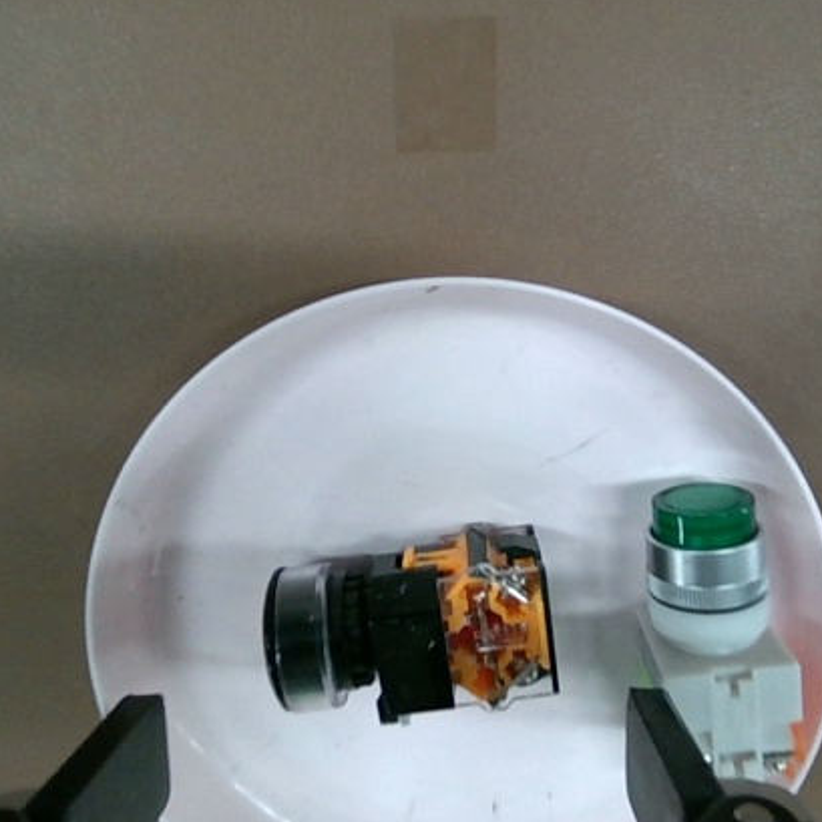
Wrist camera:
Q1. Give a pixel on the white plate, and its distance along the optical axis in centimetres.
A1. column 306, row 406, 19.5 cm

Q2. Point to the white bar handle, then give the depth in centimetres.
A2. I'd need a view that shows the white bar handle, and this one doesn't.

